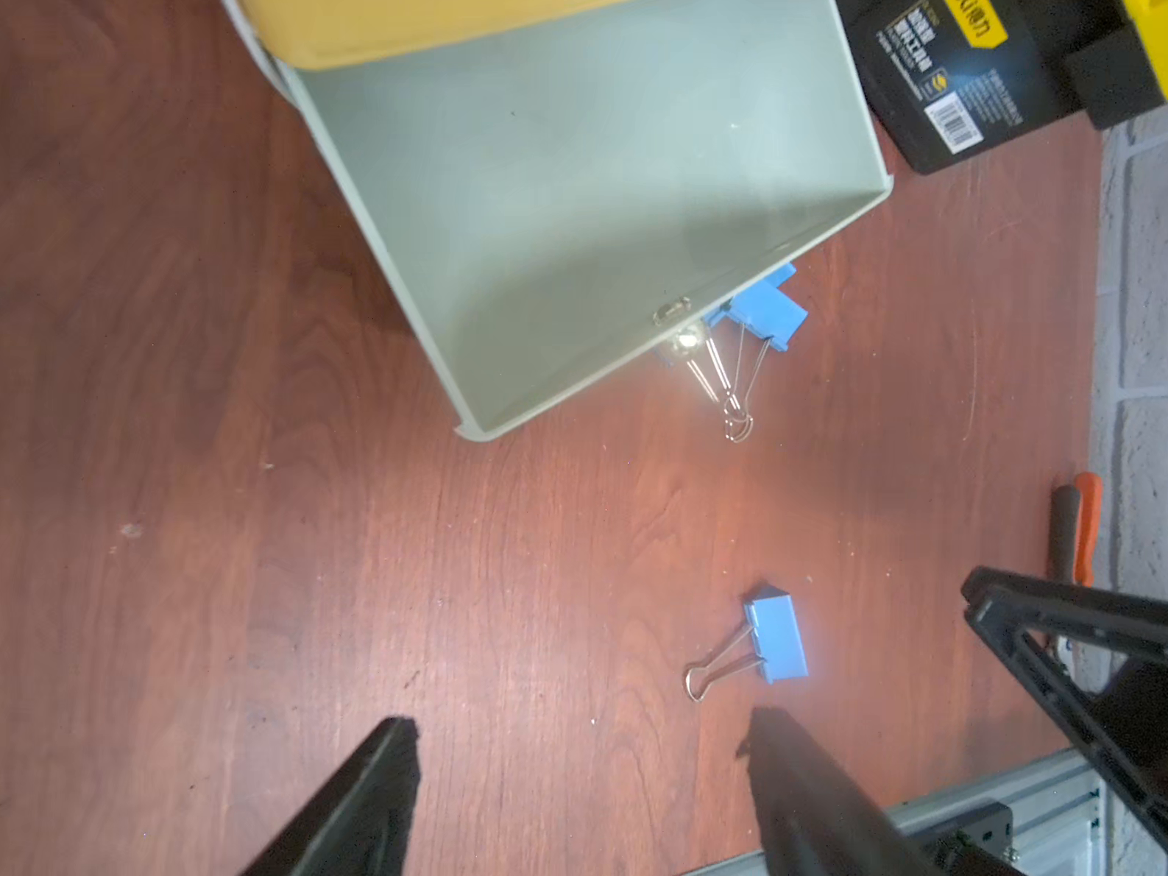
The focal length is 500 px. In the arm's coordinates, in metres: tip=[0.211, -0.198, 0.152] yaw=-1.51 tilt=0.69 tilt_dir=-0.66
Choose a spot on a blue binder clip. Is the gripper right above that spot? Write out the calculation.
Blue binder clip: at (778, 650)
Going straight down, the gripper lands at: (437, 575)
Offset right in the picture ≈ 0.202 m
Offset up in the picture ≈ -0.062 m
Picture right, in the arm's axes = (cos(yaw), sin(yaw)) = (cos(-1.51), sin(-1.51)) = (0.061, -0.998)
Picture up, in the arm's axes = (-sin(yaw), cos(yaw)) = (0.998, 0.061)
Move = offset right · picture right + offset up · picture up = 0.202 · (0.061, -0.998) + (-0.062) · (0.998, 0.061) = (-0.050, -0.205) m
New position = tip + move = (0.211, -0.198) + (-0.050, -0.205) = (0.161, -0.403) m
Length of the move = √((-0.050)² + (-0.205)²) = 0.211 m
Lined up (within 0.02 m)? 0.211 ≥ 0.02, so no
